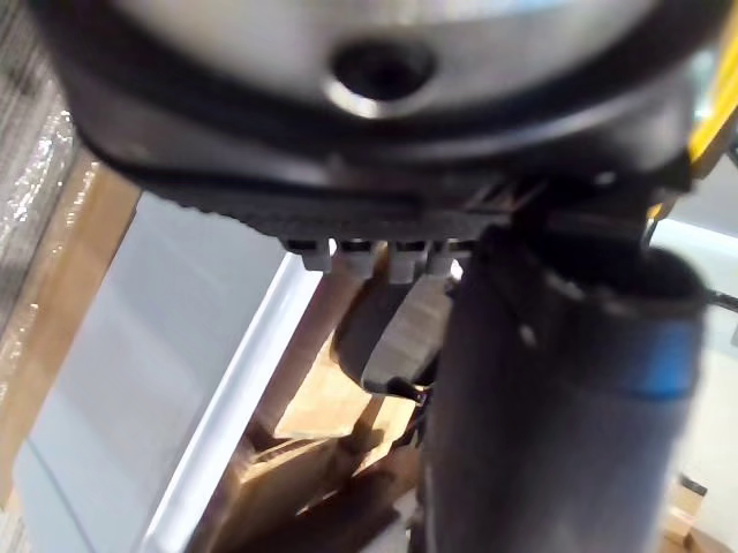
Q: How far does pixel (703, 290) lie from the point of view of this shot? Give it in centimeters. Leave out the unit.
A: 4.6
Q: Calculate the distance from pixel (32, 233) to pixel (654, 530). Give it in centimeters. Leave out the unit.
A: 81.2
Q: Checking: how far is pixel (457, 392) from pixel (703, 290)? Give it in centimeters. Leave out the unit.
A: 3.8
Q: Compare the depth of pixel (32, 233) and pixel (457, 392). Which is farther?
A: pixel (32, 233)
